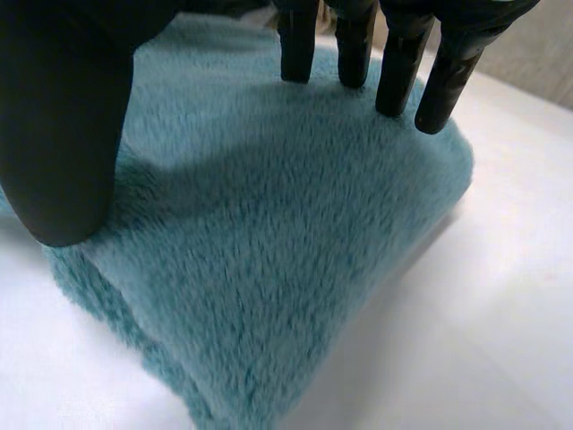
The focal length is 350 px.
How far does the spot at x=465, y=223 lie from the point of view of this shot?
About 23.3 centimeters.
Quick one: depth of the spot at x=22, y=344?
About 13.1 centimeters.
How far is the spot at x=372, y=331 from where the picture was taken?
About 15.7 centimeters.
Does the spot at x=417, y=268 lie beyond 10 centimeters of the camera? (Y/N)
Y.
